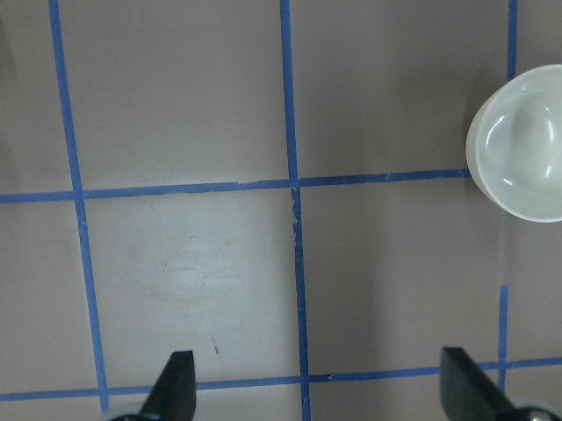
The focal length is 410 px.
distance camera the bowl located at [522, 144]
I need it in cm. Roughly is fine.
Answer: Approx. 45 cm.
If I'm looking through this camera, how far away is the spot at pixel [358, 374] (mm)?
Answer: Approx. 490 mm.
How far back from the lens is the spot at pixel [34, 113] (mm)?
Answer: Approx. 435 mm.
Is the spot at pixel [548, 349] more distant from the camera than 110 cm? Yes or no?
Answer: No.
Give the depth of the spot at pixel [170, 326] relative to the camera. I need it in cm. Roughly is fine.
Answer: Approx. 47 cm.
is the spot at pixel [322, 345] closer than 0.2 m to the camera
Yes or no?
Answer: No.
